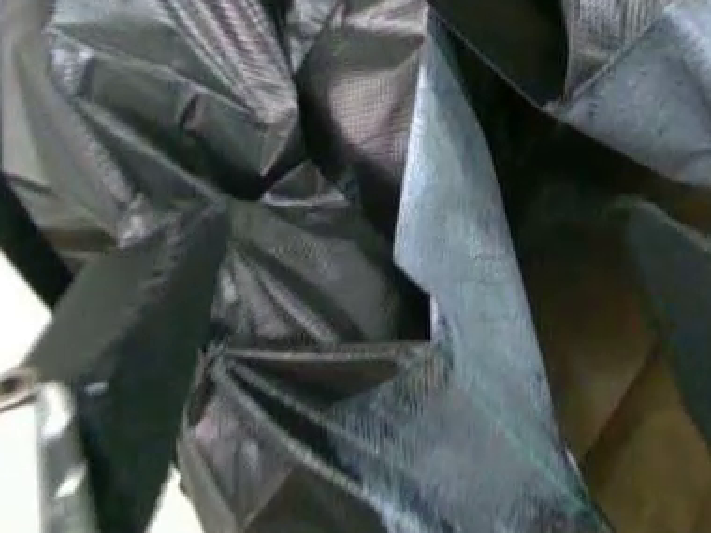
Of point 661,40 and point 109,43, which has the smaller depth? point 661,40
What distance separates point 27,96 from the camera? 16.2 centimetres
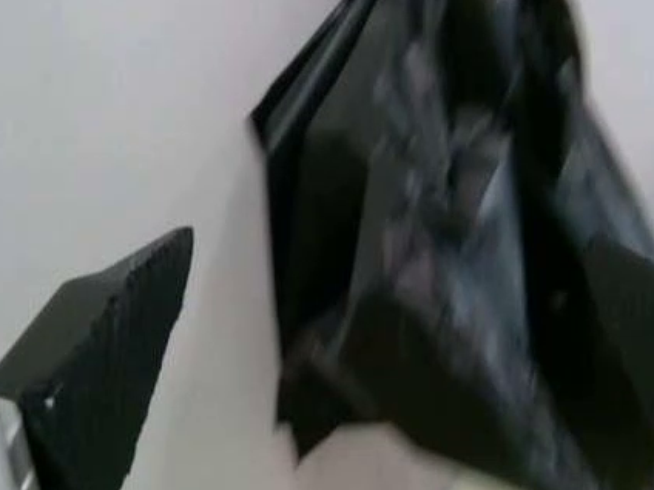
What distance separates point 372,478 from the camera? 60.5 centimetres
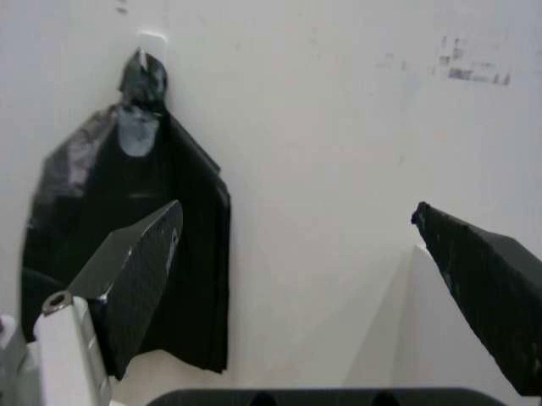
What distance separates point 61,281 from the camera? 40.9 centimetres
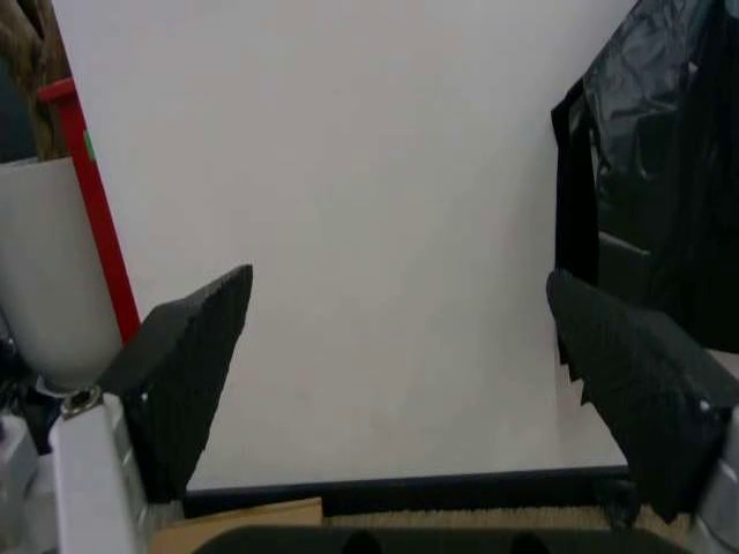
What distance separates point 633,159 from the camera? 36.9 centimetres
